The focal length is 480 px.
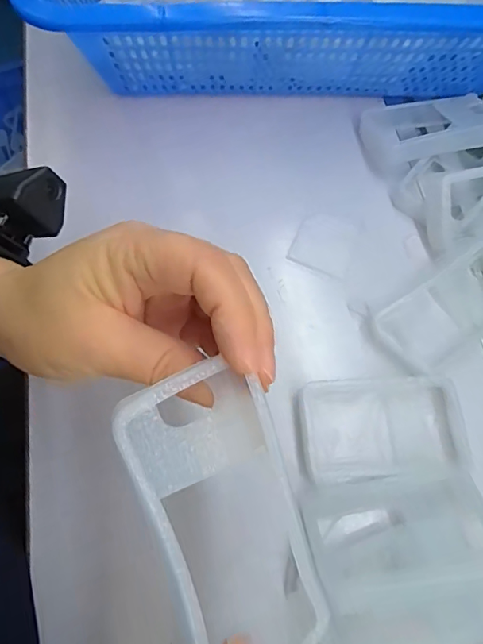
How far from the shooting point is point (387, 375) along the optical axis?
0.310 meters

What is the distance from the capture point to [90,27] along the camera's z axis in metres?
0.254

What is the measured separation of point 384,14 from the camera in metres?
0.257

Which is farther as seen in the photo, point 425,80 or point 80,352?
point 425,80

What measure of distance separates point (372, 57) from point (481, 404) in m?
0.244

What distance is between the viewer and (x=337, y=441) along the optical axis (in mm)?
308

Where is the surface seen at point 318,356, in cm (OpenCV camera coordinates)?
(5.0, 1.9, 33.0)

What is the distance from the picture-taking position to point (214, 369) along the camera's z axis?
167mm

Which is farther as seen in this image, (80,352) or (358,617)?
(358,617)

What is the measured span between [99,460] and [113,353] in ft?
0.516

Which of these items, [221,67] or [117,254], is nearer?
[117,254]

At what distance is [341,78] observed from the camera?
1.122 ft

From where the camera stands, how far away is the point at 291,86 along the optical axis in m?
0.355

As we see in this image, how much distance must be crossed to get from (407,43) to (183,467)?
29.5 centimetres

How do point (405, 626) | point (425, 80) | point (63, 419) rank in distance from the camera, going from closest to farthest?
point (405, 626) → point (63, 419) → point (425, 80)

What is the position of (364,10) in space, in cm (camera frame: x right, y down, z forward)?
(7.3, -18.5, 25.7)

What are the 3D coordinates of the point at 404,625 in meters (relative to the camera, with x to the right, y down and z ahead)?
(0.076, 0.138, 0.260)

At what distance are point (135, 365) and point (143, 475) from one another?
38 millimetres

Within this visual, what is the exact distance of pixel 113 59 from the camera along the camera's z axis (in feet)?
1.025

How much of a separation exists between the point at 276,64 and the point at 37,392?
274 millimetres

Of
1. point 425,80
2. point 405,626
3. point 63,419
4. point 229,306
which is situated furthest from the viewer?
point 425,80

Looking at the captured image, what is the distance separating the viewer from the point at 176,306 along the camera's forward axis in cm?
21.2

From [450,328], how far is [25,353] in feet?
0.856
